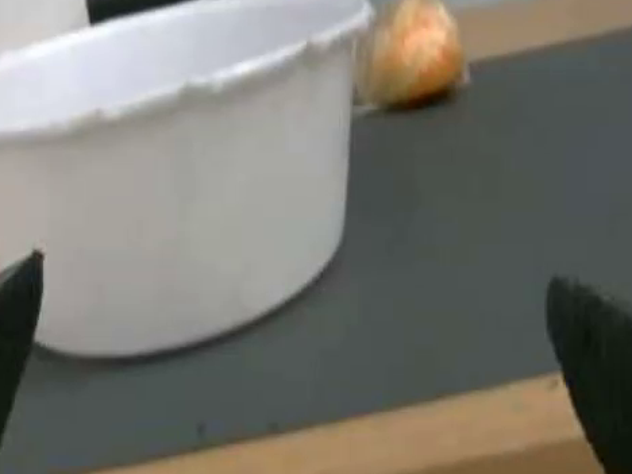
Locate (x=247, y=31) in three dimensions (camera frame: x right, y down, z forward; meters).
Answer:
(-0.045, -0.098, 0.425)

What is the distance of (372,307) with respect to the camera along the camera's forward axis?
305 mm

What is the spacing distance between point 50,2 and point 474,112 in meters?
0.544

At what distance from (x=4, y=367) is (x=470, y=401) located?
18.3 centimetres

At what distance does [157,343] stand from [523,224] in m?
0.191

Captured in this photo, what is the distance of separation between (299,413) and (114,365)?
93 mm

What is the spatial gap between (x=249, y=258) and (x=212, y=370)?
4.0 cm

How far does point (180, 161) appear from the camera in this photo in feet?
0.829

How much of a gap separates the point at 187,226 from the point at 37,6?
0.630 metres

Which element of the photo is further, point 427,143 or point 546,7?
point 546,7

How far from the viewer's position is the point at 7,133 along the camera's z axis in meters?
0.240

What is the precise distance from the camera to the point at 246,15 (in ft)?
1.390

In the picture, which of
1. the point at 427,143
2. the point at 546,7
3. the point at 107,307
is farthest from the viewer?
the point at 546,7

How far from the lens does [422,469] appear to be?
0.747 feet

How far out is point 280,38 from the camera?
413mm

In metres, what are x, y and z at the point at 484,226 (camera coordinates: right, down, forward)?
(0.086, -0.004, 0.356)

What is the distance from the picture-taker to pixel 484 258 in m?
0.329

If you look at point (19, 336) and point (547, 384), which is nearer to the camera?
point (19, 336)

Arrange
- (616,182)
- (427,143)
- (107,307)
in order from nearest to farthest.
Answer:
1. (107,307)
2. (616,182)
3. (427,143)

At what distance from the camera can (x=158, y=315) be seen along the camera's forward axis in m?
0.278

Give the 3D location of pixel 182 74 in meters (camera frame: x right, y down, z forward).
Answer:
(-0.089, -0.081, 0.436)

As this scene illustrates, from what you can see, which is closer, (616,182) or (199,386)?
(199,386)

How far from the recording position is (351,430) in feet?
0.799
